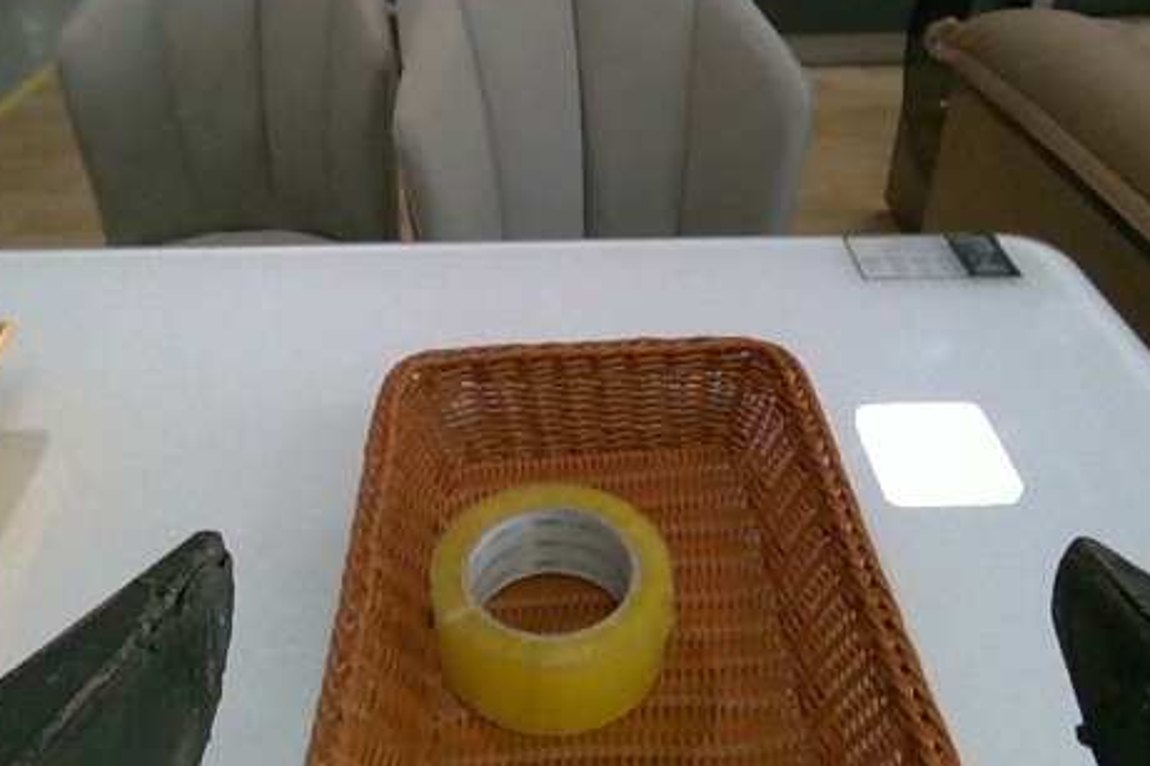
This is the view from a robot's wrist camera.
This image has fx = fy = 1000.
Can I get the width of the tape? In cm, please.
10.5 centimetres
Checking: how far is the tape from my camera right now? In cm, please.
41.7 centimetres
